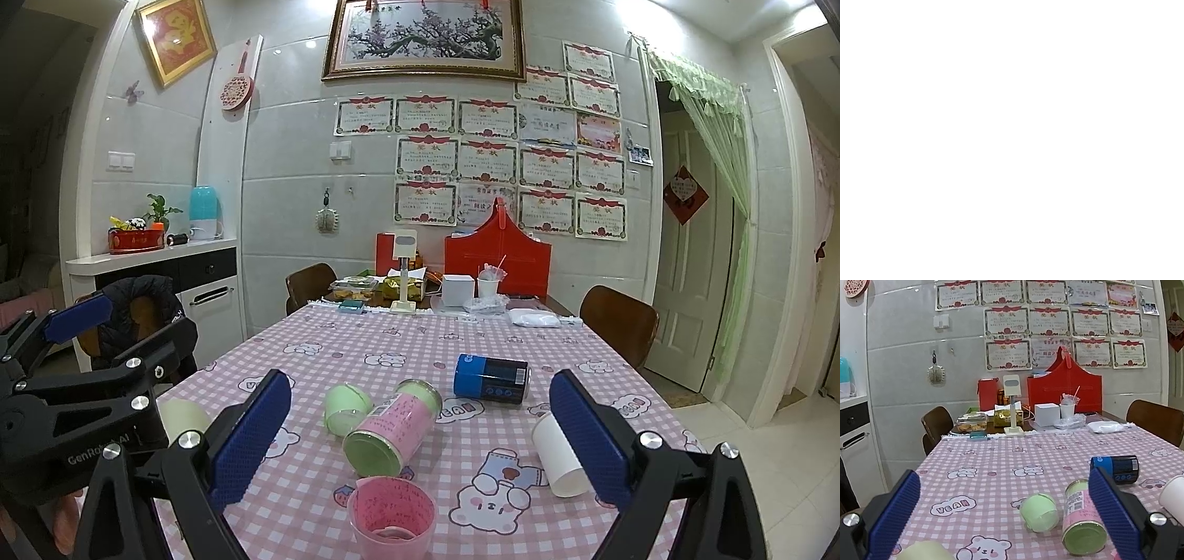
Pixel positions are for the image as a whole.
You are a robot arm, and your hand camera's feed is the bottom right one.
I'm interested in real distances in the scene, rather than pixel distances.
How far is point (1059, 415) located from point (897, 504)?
0.99 m

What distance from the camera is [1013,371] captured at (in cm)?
139.9

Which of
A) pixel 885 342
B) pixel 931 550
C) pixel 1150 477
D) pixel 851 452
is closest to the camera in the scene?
pixel 931 550

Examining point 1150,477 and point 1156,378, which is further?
point 1156,378

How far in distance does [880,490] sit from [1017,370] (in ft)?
4.24

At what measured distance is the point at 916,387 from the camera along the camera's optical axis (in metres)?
1.40

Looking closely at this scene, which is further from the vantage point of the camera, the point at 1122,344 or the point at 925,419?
the point at 1122,344

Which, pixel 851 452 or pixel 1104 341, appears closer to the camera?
pixel 851 452

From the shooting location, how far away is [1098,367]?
55.57 inches

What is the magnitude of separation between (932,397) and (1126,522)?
1.46 m

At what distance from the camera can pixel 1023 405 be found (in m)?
1.41

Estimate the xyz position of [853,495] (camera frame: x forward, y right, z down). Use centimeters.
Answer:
(86.3, -73.5, 36.3)

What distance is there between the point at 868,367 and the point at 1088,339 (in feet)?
4.89

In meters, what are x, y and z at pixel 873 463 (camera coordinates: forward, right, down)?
(1.402, -0.967, 0.315)

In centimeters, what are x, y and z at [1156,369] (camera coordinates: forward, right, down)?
(142.6, 105.5, -35.3)

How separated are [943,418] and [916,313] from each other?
739 mm

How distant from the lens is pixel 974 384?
140.9 centimetres

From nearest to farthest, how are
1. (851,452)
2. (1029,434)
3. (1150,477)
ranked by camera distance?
(1150,477)
(1029,434)
(851,452)

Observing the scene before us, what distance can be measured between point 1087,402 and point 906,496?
1255 millimetres

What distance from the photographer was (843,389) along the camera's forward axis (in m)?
1.22

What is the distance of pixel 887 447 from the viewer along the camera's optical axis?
1.48 metres

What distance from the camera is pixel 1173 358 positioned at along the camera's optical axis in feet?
6.50

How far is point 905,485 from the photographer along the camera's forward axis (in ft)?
0.31
